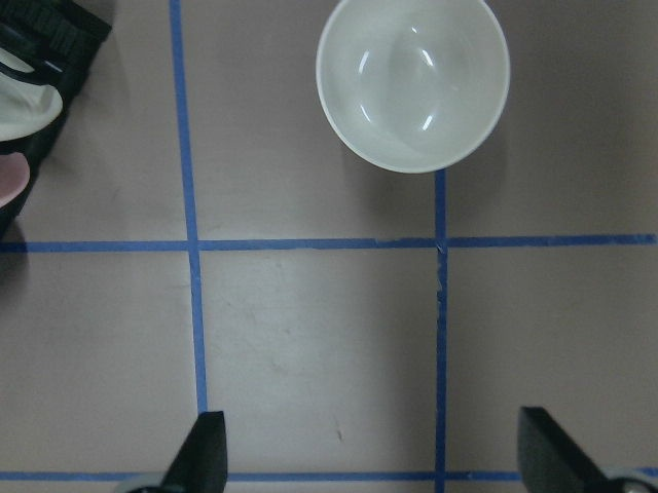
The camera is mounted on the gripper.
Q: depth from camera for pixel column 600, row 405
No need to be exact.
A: around 48 centimetres
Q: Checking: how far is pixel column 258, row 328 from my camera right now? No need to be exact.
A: around 47 centimetres
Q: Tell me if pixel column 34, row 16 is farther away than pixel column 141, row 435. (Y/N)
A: N
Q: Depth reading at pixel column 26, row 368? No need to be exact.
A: around 47 centimetres
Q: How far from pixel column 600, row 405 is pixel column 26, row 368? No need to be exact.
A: around 58 centimetres
